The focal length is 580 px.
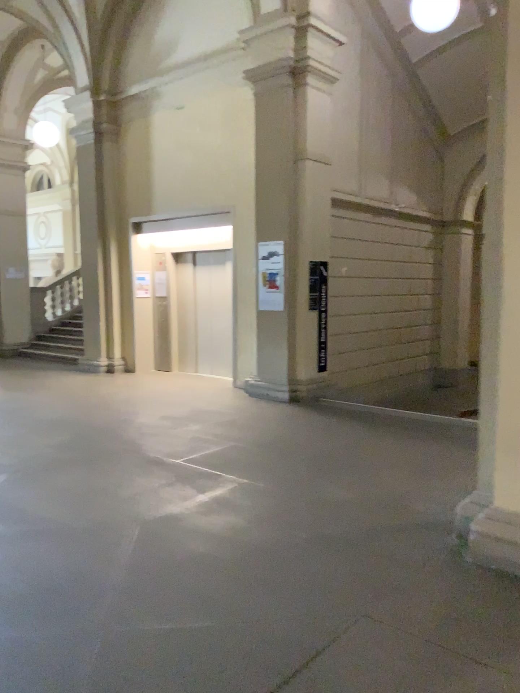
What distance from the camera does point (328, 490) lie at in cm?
414

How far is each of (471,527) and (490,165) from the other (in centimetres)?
198

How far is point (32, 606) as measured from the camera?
264 cm

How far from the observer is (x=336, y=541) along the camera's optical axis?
10.8 feet

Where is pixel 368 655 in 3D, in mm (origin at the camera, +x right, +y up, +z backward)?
(425, -1232, -2287)

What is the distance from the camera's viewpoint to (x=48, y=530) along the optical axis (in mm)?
3477

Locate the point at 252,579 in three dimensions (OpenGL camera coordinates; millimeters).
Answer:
(-46, -1173, -2879)

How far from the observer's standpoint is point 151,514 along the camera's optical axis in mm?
3711

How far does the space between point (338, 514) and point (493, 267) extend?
5.84 feet

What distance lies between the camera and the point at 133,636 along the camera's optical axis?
95.3 inches

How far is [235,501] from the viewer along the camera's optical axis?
3.94 m

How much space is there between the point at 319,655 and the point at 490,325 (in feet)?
6.11

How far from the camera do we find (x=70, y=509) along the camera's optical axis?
382cm

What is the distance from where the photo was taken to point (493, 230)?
3107 millimetres

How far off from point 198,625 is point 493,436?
6.02ft

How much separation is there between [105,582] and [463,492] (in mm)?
2521

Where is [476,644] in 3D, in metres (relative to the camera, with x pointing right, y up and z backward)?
(0.88, -1.22, -2.34)
